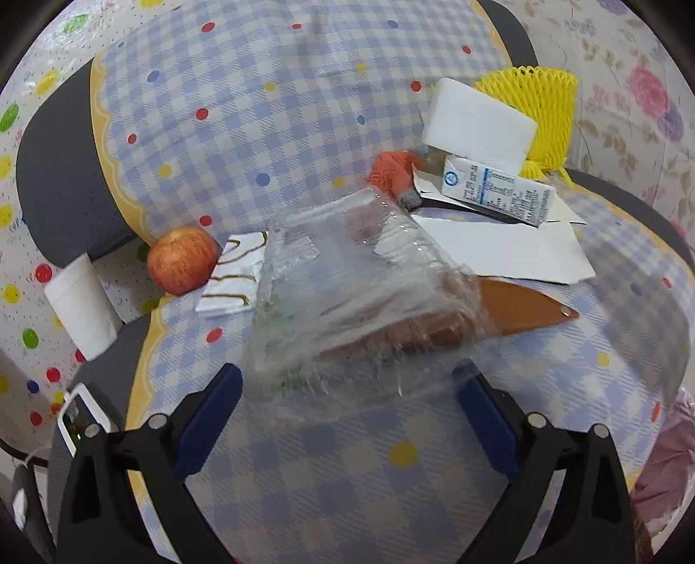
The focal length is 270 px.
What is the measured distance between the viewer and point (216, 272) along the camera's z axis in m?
0.237

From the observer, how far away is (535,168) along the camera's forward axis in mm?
227

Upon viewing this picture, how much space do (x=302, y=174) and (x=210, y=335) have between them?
18.9cm

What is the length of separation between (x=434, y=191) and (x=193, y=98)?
259mm

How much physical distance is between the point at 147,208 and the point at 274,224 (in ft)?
0.494

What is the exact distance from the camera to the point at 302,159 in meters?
0.257

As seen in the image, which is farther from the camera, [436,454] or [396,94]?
[396,94]

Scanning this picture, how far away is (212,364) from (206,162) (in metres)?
0.194

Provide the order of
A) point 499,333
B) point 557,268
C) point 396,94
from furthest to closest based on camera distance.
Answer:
1. point 396,94
2. point 557,268
3. point 499,333

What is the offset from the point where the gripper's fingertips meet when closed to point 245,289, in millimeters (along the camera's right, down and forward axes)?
(-85, -38, 84)

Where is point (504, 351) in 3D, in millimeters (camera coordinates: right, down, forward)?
(79, 29, 116)

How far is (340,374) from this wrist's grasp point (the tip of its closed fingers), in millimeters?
10

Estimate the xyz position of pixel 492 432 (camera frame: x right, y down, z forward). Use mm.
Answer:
(48, 47, 71)

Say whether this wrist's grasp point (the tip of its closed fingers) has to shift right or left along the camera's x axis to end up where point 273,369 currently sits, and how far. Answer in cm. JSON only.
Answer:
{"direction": "left", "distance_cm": 4.3}

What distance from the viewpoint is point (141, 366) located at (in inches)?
7.17

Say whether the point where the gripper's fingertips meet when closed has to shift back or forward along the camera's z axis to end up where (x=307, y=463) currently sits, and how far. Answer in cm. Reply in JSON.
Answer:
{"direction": "back", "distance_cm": 2.5}

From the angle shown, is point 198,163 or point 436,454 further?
point 198,163

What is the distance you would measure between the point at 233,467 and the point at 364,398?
8.0 centimetres

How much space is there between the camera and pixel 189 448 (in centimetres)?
6.1

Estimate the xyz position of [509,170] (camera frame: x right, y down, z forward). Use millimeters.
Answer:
(157, -118, 204)

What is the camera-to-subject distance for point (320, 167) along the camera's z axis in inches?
10.75

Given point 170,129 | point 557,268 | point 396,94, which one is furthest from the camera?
point 396,94

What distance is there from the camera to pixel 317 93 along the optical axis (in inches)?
8.67

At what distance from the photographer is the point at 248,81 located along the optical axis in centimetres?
18.4

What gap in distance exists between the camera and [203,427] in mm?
73

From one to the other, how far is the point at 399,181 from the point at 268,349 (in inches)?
8.38
